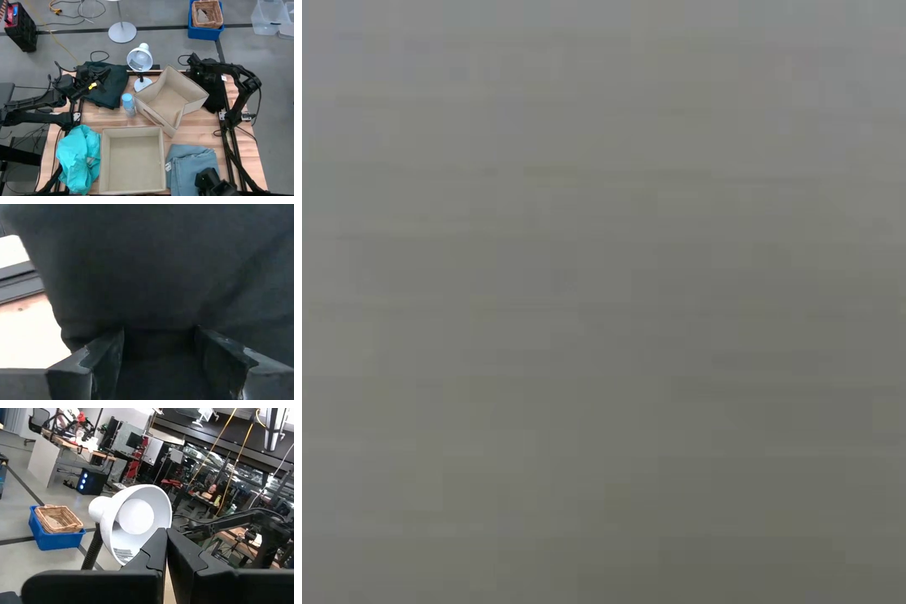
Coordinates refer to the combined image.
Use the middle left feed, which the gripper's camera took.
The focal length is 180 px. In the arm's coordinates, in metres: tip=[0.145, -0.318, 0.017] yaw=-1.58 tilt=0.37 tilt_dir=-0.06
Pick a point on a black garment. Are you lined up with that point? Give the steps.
Black garment: pixel (183, 268)
Spot straight below the gripper: (158, 333)
Error right in the picture ≈ 0.012 m
Error up in the picture ≈ 0.037 m
Picture right, in the arm's axes = (cos(yaw), sin(yaw)) = (cos(-1.58), sin(-1.58)) = (-0.009, -1.000)
Picture up, in the arm's axes = (-sin(yaw), cos(yaw)) = (1.000, -0.009)
Move = error right × picture right + error up × picture up = 0.012 × (-0.009, -1.000) + 0.037 × (1.000, -0.009) = (0.037, -0.012) m
New position = tip + move = (0.145, -0.318) + (0.037, -0.012) = (0.182, -0.330) m
Distance to move = √(0.037² + (-0.012)²) = 0.039 m
Lined up (within 0.02 m)? 0.039 ≥ 0.02, so no
